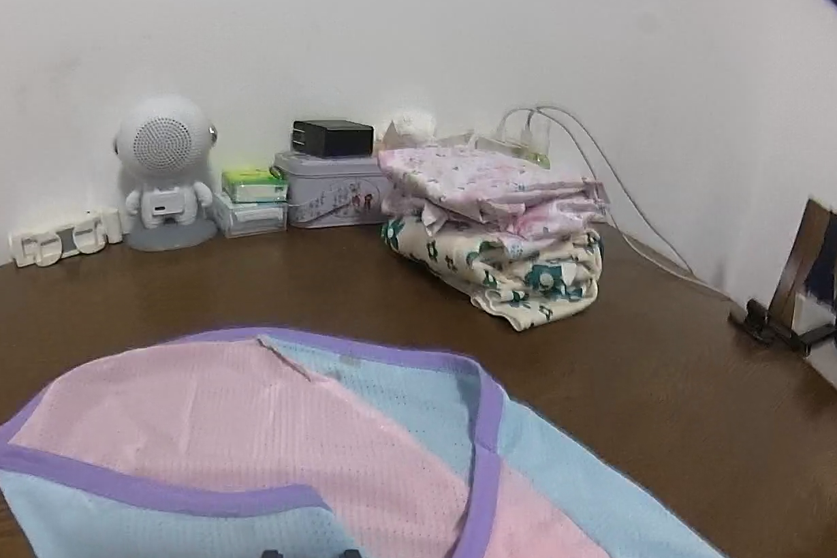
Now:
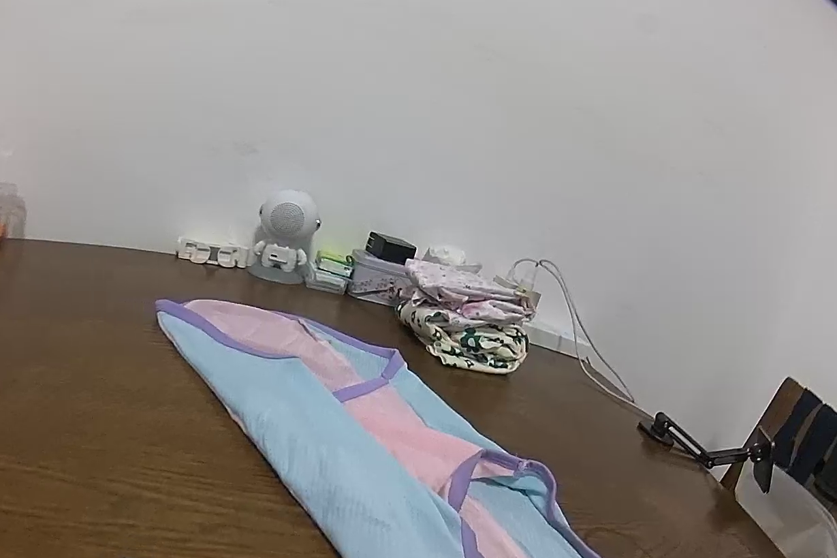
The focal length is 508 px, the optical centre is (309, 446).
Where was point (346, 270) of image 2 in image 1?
[279, 192]
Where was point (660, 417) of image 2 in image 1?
[753, 307]
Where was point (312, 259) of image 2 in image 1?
[219, 189]
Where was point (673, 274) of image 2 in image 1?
[670, 94]
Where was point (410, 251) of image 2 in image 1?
[366, 135]
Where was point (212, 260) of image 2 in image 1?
[69, 250]
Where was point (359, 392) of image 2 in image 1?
[479, 532]
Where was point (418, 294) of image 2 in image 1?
[432, 213]
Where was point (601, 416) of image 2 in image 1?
[705, 331]
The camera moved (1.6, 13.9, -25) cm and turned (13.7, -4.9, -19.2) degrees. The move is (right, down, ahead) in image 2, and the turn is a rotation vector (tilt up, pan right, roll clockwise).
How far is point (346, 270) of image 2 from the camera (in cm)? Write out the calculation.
Same point in image 1: (279, 192)
Lens distortion: too large to triangulate
Depth: about 70.3 cm
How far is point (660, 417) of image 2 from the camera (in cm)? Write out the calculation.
Same point in image 1: (753, 307)
Lens distortion: too large to triangulate
Depth: about 56.7 cm
